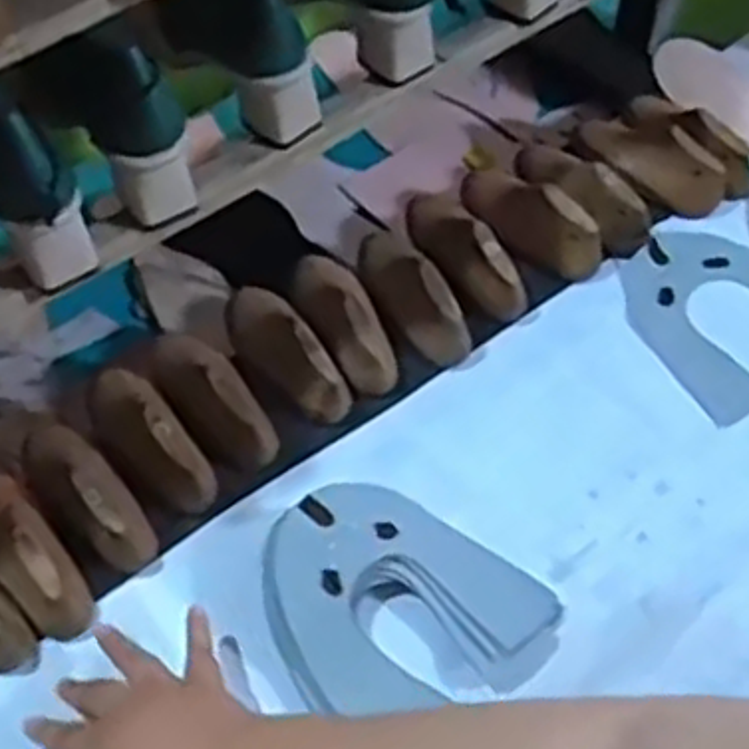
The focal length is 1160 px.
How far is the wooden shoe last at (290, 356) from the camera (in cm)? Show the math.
Opposite edges: (234, 291), (339, 422)
Actual size ≈ 12.4 cm
Size in pixels = sqrt((339 - 234)^2 + (422 - 291)^2) = 168 px
Distance from the camera = focal length * actual size / size in pixels = 1160 * 12.4 / 168 = 85.6 cm
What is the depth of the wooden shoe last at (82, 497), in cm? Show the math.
Opposite edges: (31, 427), (144, 569)
Actual size ≈ 12.3 cm
Size in pixels = sqrt((144 - 31)^2 + (569 - 427)^2) = 181 px
Distance from the camera = focal length * actual size / size in pixels = 1160 * 12.3 / 181 = 78.8 cm
